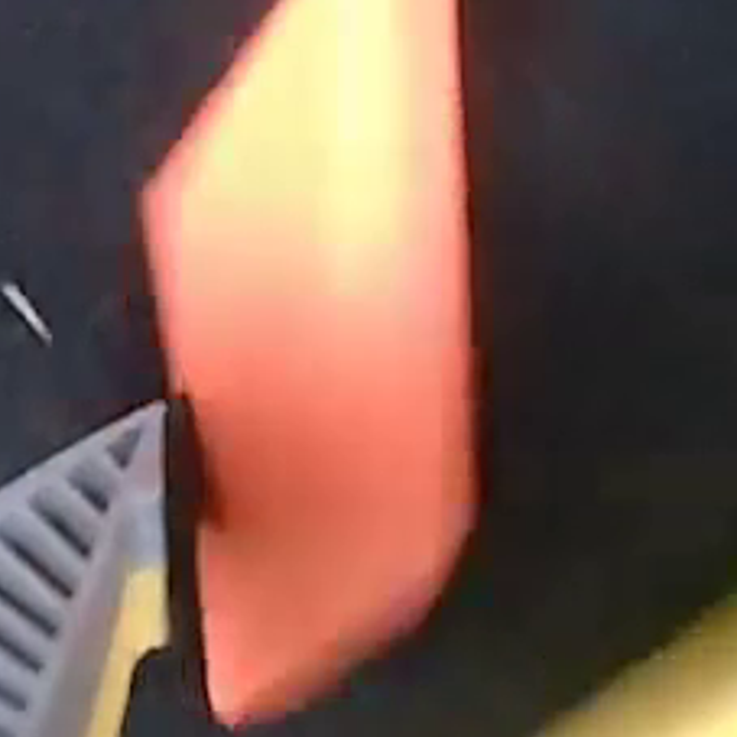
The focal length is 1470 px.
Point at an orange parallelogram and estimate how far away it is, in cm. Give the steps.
Location: (303, 219)
Opposite edges: (156, 291), (464, 280)
Apparent size = sqrt((464 - 156)**2 + (291 - 280)**2) = 308 px
Actual size ~ 2.3 cm
Depth = focal length * actual size / apparent size = 1470 * 2.3 / 308 = 11.0 cm
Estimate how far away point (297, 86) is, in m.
0.103
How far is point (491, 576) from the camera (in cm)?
12.4
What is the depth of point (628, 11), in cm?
10.7
